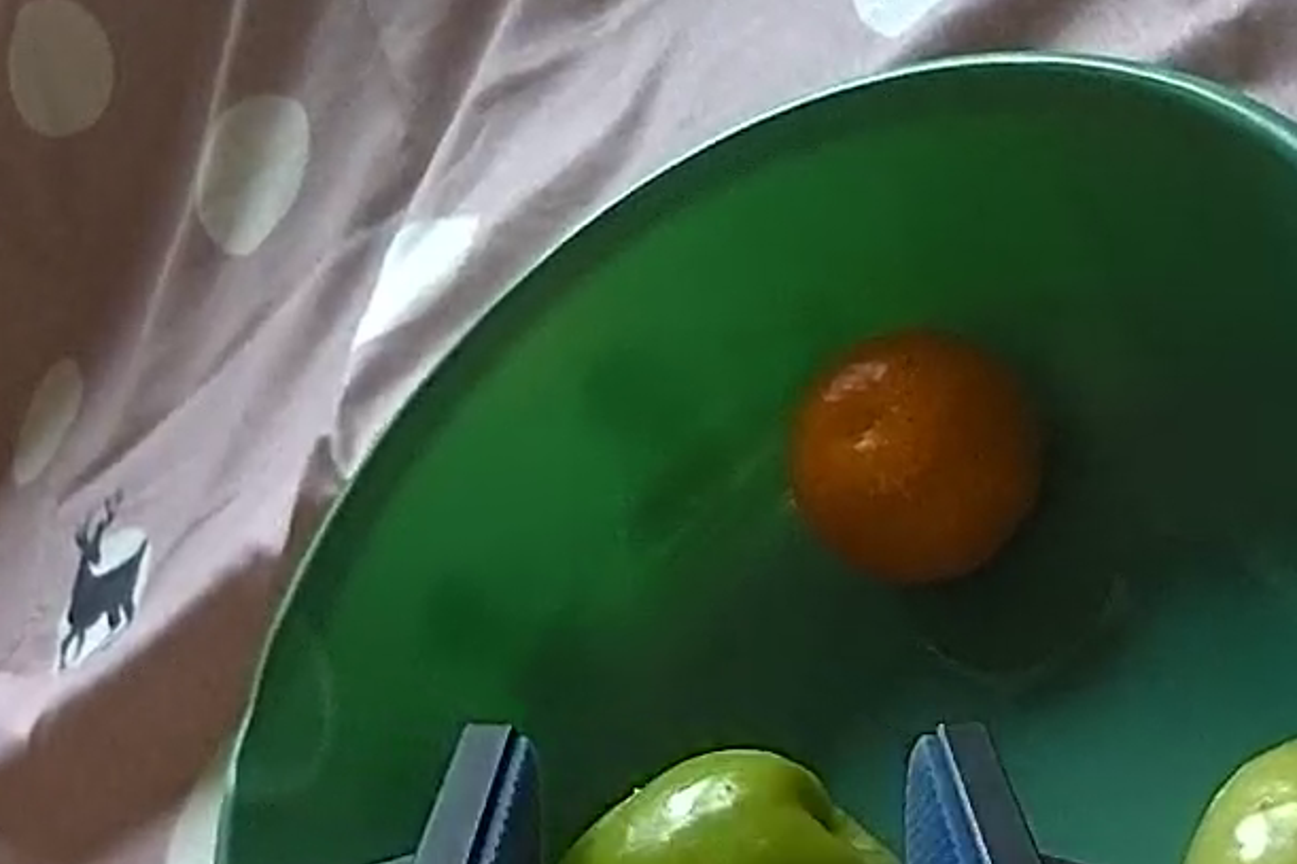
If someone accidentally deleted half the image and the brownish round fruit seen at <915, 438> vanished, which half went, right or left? Right
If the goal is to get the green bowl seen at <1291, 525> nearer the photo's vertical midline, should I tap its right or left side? Right
